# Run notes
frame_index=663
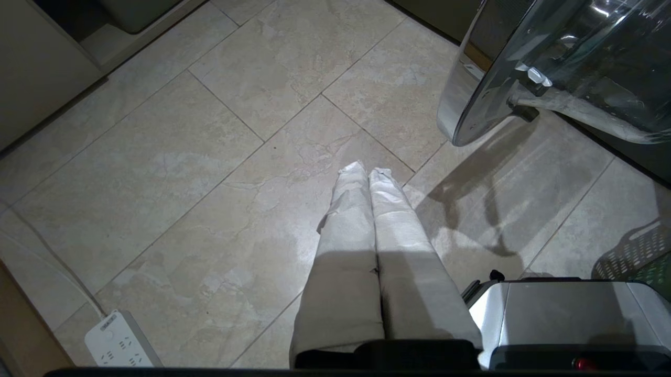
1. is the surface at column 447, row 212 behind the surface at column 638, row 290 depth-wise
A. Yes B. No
A. Yes
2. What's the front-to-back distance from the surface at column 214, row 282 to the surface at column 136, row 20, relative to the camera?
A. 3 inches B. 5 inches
B. 5 inches
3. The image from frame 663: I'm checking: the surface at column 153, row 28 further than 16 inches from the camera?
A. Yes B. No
A. Yes
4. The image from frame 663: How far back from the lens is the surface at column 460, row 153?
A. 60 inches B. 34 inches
B. 34 inches
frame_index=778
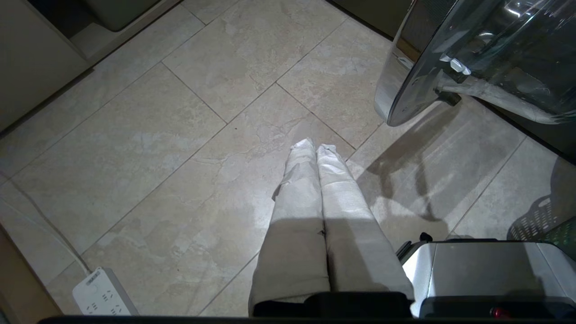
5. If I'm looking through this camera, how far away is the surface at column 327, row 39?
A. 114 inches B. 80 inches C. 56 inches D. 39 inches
D. 39 inches
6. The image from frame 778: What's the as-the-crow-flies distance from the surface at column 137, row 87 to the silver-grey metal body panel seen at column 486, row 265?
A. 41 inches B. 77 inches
A. 41 inches
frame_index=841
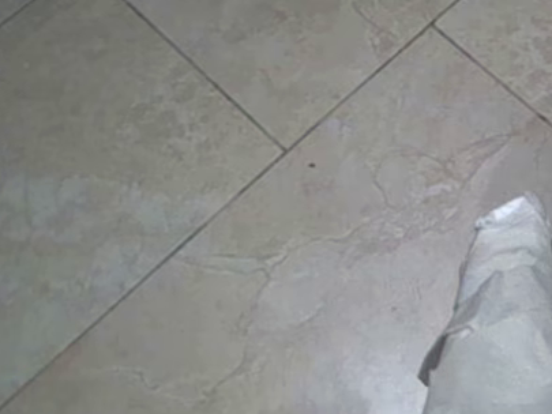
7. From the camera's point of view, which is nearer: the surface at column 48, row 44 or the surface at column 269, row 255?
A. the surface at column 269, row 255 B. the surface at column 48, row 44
A. the surface at column 269, row 255
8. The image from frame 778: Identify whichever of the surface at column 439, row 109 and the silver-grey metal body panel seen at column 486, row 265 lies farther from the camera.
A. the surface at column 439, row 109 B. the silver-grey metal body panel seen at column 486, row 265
A. the surface at column 439, row 109
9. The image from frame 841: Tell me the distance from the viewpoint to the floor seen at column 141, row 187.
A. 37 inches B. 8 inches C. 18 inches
A. 37 inches
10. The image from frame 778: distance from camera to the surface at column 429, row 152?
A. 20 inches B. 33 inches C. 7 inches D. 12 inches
B. 33 inches
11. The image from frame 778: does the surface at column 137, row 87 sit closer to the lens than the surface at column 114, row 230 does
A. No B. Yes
A. No
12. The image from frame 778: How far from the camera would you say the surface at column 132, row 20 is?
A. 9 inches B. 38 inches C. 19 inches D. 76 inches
B. 38 inches
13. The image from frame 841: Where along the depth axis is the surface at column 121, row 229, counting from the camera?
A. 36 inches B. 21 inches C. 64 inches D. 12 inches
A. 36 inches
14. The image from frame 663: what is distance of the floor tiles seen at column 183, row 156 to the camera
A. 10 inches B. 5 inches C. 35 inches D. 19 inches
C. 35 inches
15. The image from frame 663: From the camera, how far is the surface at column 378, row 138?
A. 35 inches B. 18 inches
A. 35 inches
